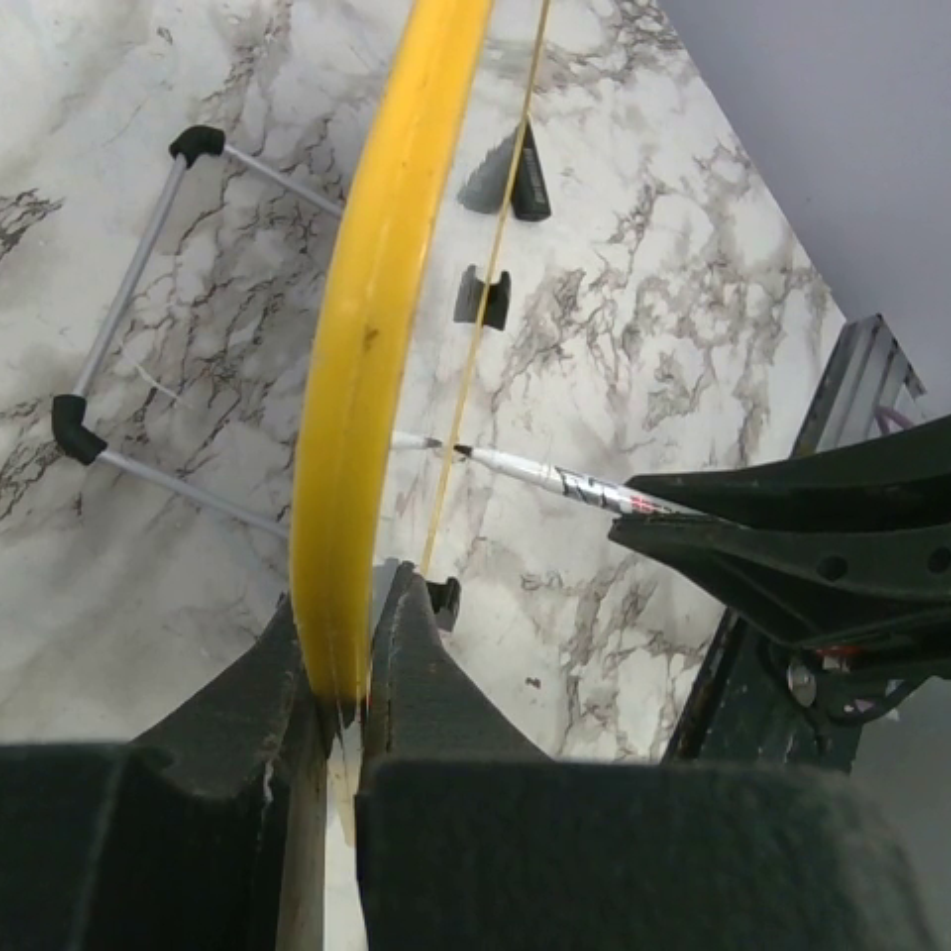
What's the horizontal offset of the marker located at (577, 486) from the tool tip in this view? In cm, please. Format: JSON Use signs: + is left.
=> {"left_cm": -7.4}
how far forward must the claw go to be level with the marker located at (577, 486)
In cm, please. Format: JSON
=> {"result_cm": 12.0}
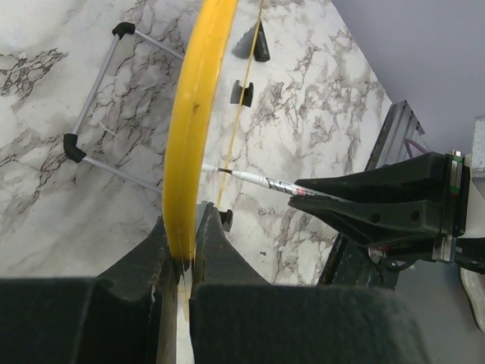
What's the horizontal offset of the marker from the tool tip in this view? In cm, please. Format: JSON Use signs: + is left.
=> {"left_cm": -7.2}
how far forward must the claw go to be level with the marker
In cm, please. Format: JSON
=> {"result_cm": 11.6}
